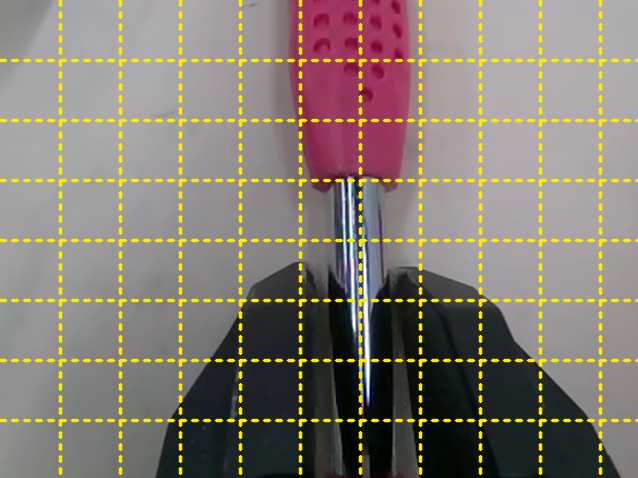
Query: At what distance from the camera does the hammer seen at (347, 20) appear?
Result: 0.104 meters.
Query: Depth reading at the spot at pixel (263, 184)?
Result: 0.106 meters.
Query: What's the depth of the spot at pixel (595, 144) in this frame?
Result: 0.109 meters.
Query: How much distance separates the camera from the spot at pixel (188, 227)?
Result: 0.102 meters.
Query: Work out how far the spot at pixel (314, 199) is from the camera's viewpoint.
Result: 0.106 meters.
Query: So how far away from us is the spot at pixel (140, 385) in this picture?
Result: 0.095 meters.
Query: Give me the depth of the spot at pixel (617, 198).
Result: 0.107 meters.
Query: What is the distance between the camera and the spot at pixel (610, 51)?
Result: 0.115 meters.
